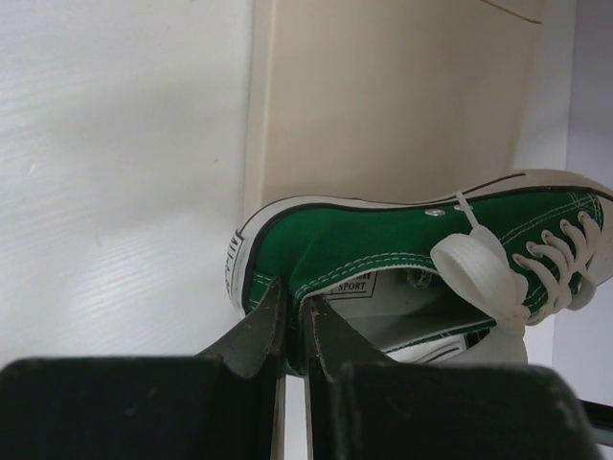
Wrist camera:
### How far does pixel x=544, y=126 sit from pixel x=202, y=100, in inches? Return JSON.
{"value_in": 13.8}

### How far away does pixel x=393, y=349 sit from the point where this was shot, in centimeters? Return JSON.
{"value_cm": 14.9}

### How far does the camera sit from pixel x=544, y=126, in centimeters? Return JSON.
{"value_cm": 38.3}

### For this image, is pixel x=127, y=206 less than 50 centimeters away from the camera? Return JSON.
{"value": true}

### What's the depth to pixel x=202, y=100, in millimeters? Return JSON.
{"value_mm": 211}

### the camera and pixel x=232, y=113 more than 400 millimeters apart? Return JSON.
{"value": false}

